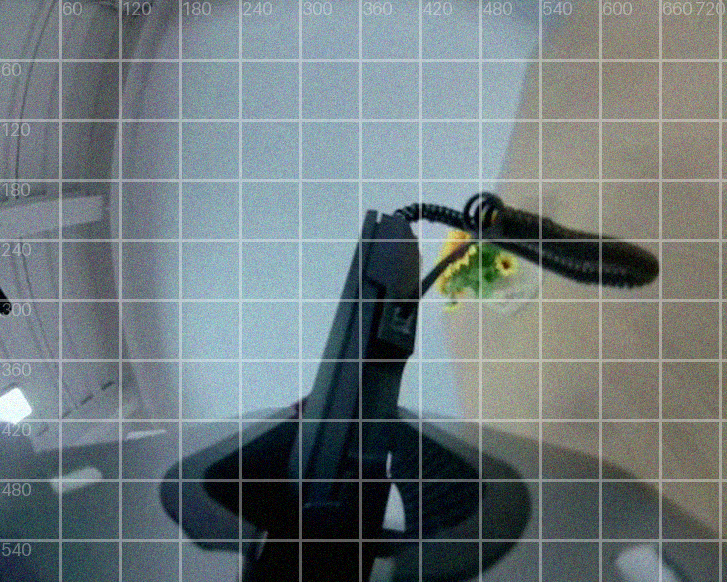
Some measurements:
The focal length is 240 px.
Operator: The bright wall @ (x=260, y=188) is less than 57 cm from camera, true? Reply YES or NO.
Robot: NO
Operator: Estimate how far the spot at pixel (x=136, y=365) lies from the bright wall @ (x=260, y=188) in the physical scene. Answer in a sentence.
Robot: As the crow flies, the bright wall @ (x=260, y=188) to the spot at pixel (x=136, y=365) is 168.8 cm.
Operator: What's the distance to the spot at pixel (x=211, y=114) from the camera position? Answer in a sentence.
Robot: Along the camera's viewing axis, the spot at pixel (x=211, y=114) is 75.9 cm out.
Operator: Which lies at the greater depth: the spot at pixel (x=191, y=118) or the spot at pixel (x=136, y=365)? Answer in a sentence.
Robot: Between the spot at pixel (x=136, y=365) and the spot at pixel (x=191, y=118), the one that lies farther from the camera is the spot at pixel (x=136, y=365).
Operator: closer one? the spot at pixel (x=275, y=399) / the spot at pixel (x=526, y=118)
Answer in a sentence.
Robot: Checking the spot at pixel (x=275, y=399) against the spot at pixel (x=526, y=118), the one with less depth is the spot at pixel (x=526, y=118).
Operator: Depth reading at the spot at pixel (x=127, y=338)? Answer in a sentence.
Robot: The camera sees the spot at pixel (x=127, y=338) at a depth of 117.8 cm.
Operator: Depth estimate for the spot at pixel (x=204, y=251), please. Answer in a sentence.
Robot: Looking through the camera, the spot at pixel (x=204, y=251) is about 96.6 cm away.
